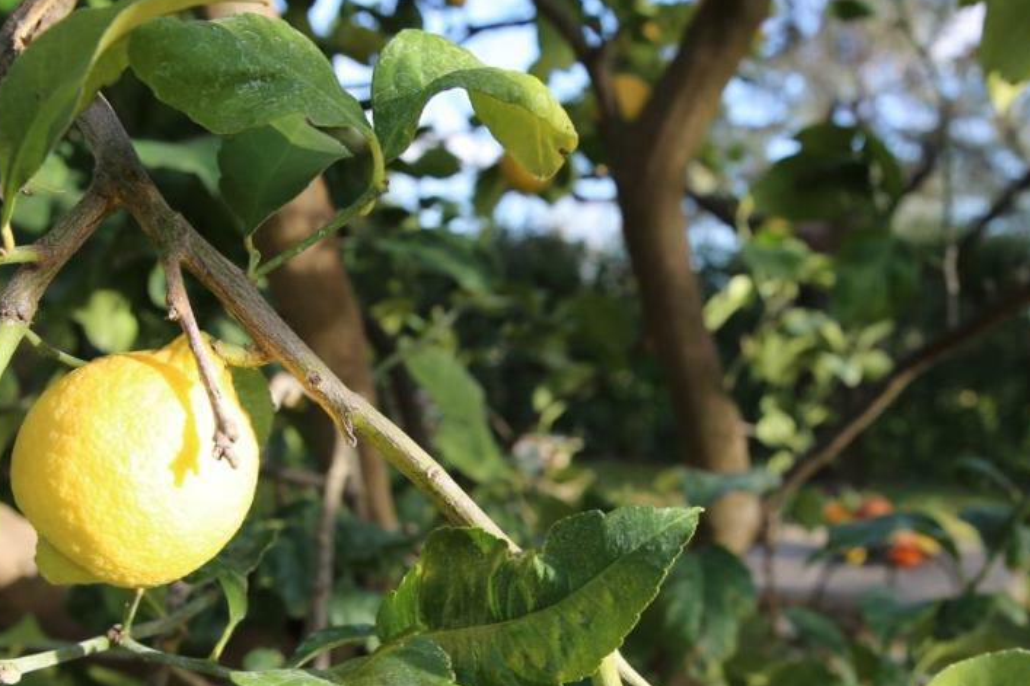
From the look of it, the yellow lemon at (130,471) is three hundred seventy-four millimetres from the camera.
The vector from the yellow lemon at (130,471) to the spot at pixel (223,53) has a length of one hundred fourteen millimetres.
The spot at pixel (149,453) appears at a camera distance of three hundred seventy-four millimetres.
The actual distance between the spot at pixel (528,600) and the spot at pixel (149,453) is close to one hundred eleven millimetres.
The distance from the camera to the spot at pixel (223,53) comes out to three hundred fifty-seven millimetres.
Measured from the camera, the spot at pixel (477,613) is three hundred ninety millimetres away.
The spot at pixel (528,600) sits three hundred eighty-one millimetres from the camera.
